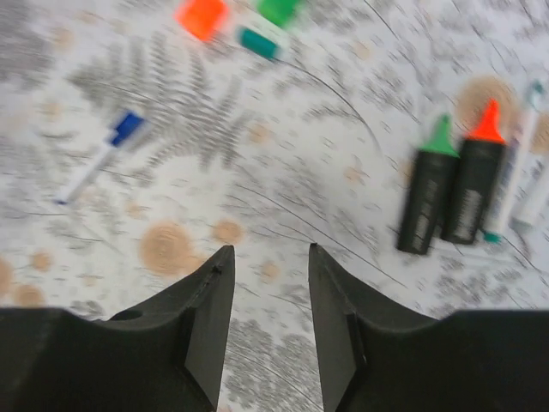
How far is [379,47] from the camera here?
0.24 metres

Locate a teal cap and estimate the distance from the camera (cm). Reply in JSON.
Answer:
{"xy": [259, 43], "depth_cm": 24.5}

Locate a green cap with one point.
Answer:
(278, 9)

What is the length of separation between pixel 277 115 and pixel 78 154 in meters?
0.17

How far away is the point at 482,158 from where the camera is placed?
223 mm

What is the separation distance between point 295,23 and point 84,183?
214 millimetres

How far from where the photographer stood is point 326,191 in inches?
10.05

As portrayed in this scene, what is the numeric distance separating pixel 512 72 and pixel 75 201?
35.1cm

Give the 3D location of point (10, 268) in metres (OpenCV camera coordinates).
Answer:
(-0.239, 0.053, 0.301)

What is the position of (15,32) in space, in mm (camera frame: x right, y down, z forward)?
(-220, -150, 283)

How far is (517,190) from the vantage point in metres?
0.23

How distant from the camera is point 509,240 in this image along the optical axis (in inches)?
9.40

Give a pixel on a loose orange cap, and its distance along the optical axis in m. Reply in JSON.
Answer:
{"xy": [203, 16], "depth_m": 0.247}

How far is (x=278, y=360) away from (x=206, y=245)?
0.11m

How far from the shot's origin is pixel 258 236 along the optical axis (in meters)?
0.27

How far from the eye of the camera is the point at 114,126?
0.28 m

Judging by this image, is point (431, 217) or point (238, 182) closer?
point (431, 217)

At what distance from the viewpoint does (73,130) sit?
282 millimetres
